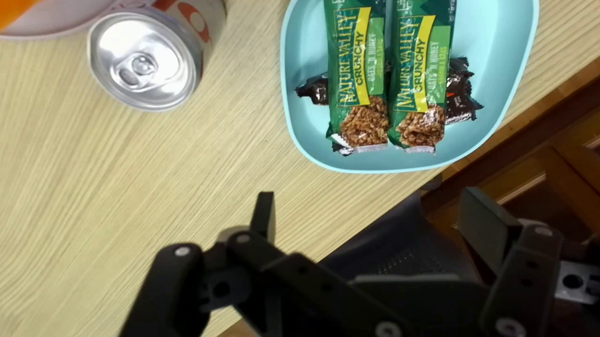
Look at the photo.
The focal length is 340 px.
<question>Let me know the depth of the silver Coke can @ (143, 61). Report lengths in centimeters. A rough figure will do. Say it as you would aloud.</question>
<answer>eighteen centimetres</answer>
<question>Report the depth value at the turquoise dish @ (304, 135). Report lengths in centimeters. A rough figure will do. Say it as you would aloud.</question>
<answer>thirty-one centimetres</answer>
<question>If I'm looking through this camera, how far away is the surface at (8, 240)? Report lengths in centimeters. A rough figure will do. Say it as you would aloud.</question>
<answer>forty-three centimetres</answer>
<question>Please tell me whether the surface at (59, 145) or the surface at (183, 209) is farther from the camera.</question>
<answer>the surface at (183, 209)</answer>
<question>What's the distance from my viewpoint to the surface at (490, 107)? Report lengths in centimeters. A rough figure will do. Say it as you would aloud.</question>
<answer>thirty centimetres</answer>
